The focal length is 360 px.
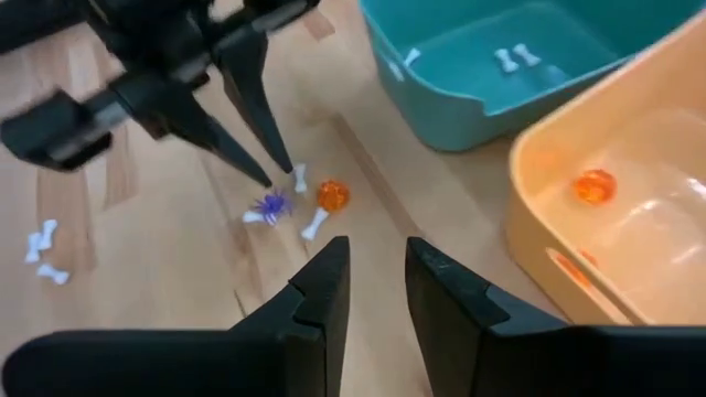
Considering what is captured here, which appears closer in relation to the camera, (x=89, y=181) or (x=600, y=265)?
(x=600, y=265)

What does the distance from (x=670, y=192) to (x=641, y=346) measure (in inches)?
10.46

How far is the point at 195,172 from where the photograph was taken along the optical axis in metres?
0.295

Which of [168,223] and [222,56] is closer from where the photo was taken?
[222,56]

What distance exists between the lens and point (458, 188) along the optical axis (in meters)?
0.257

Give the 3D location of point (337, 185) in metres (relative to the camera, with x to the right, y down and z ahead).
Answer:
(-0.009, -0.008, 0.268)

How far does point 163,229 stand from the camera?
27.3cm

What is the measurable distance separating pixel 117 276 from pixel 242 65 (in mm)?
181

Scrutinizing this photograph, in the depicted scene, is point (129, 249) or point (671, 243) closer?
point (671, 243)

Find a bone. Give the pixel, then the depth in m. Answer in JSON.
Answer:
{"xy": [314, 225], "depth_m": 0.256}

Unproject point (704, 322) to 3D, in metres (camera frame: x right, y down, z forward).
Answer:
(0.193, 0.069, 0.194)

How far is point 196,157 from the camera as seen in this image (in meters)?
0.303

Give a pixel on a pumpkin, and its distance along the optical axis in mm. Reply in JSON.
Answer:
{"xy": [595, 186], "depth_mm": 233}

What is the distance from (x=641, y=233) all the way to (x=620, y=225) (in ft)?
0.039

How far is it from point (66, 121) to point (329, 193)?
157mm

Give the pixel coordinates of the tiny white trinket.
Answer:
(299, 174)

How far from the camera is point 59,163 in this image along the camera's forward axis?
0.593 feet

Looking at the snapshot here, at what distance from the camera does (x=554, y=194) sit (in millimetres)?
239

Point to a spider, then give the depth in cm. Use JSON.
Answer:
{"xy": [270, 206], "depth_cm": 27.0}

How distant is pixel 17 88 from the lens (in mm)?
381

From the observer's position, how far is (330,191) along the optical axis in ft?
0.872
